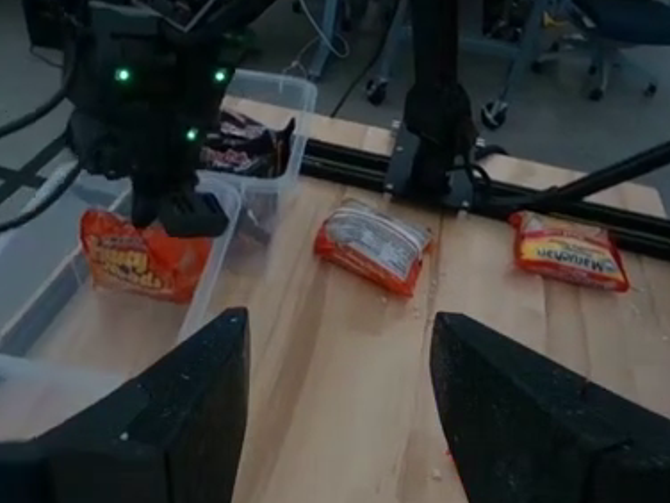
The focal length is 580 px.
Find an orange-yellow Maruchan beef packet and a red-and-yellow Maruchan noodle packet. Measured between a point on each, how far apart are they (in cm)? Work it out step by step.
Orange-yellow Maruchan beef packet: at (563, 250), depth ≈ 72.9 cm
Red-and-yellow Maruchan noodle packet: at (147, 263), depth ≈ 56.9 cm
Offset across the image ≈ 48.7 cm
Depth offset = 72.9 - 56.9 = 16.0 cm
Straight-line distance = sqrt(offset across the image^2 + depth offset^2) = sqrt(48.7^2 + 16.0^2) = 51.3 cm
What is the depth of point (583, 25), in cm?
333.2
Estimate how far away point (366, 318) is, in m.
0.653
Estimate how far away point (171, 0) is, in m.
0.411
